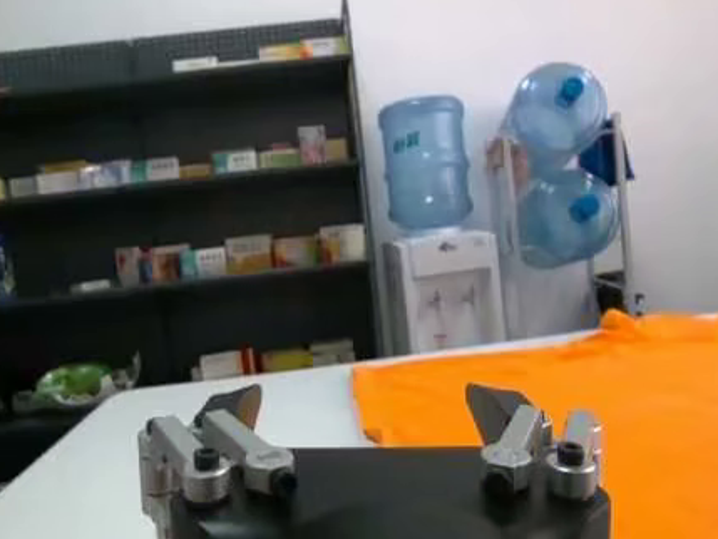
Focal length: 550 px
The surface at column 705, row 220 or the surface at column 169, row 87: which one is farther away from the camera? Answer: The surface at column 705, row 220.
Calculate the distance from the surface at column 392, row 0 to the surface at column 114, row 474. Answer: Approximately 1.83m.
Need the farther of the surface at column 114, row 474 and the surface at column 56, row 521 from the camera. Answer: The surface at column 114, row 474.
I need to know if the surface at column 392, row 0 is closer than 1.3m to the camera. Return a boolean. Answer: False
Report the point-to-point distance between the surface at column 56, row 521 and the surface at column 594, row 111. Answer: Approximately 1.58m.
